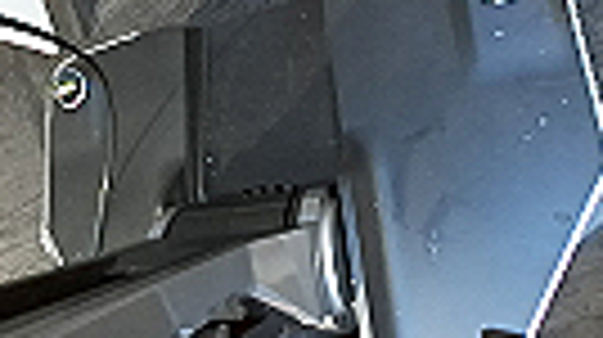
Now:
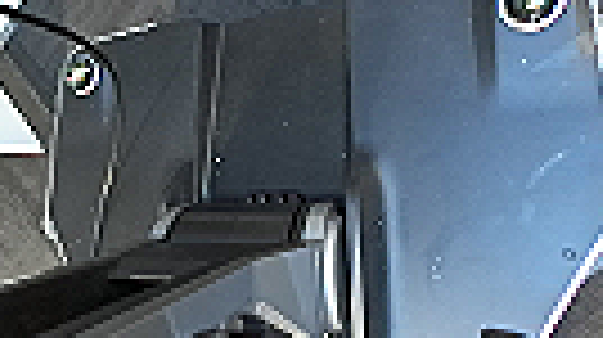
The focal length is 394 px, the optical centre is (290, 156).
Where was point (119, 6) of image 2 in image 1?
out of view
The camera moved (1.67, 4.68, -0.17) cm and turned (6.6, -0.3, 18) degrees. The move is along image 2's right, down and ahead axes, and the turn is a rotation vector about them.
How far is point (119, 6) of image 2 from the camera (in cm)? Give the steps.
Same point in image 1: out of view, so can't triangulate
Depth by eye ≈ 84.3 cm
